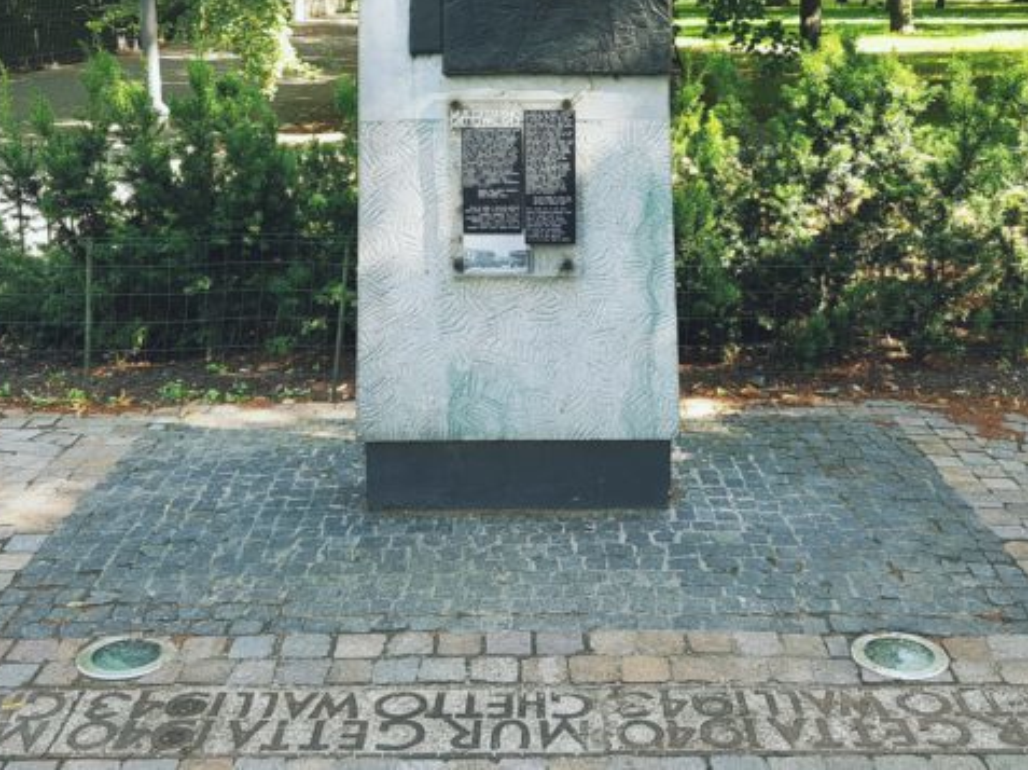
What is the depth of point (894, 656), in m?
5.656
